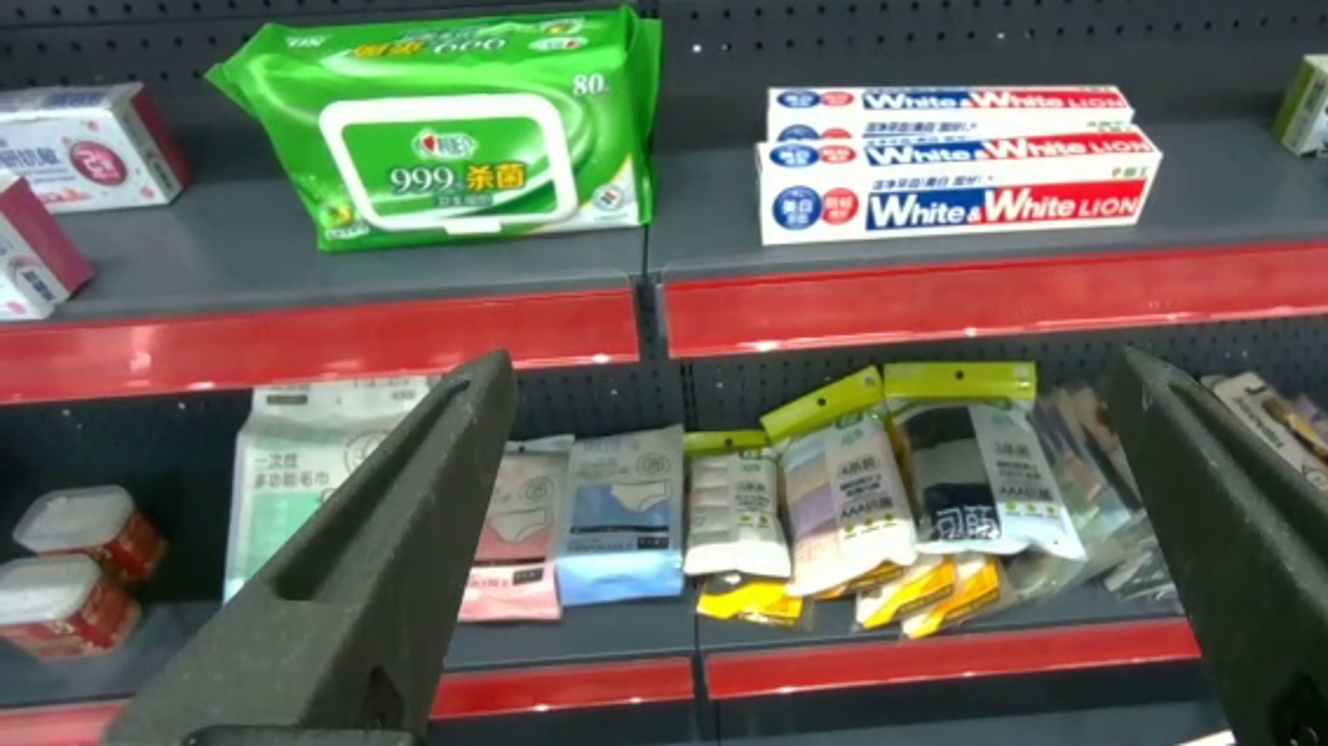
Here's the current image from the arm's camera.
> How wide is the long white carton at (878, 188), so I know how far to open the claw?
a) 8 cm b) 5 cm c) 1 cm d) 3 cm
b
